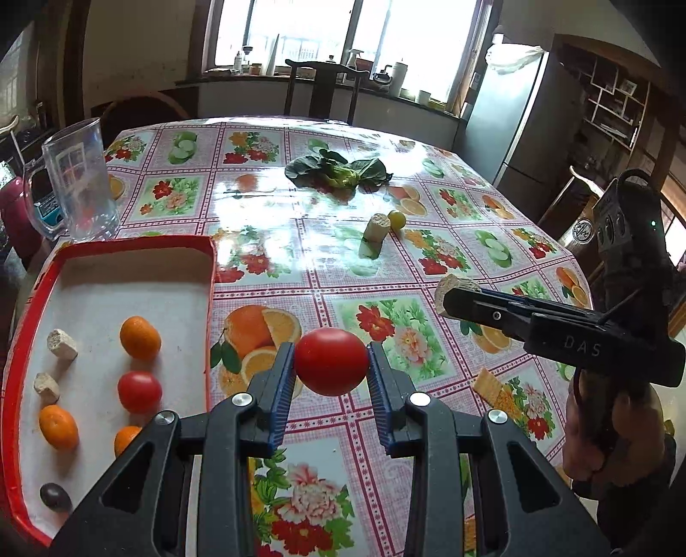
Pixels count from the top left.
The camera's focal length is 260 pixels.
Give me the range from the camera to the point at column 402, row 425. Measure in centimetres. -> That's 7.2 cm.
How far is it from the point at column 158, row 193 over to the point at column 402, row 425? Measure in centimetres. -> roughly 41.0 cm
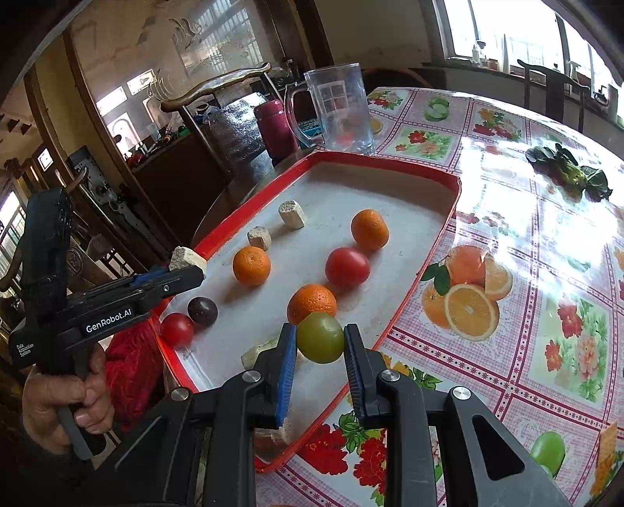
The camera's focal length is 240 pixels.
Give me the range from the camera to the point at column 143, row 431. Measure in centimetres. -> That's 4.1 cm.
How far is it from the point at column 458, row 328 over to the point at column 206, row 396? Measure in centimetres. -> roughly 15.9 cm
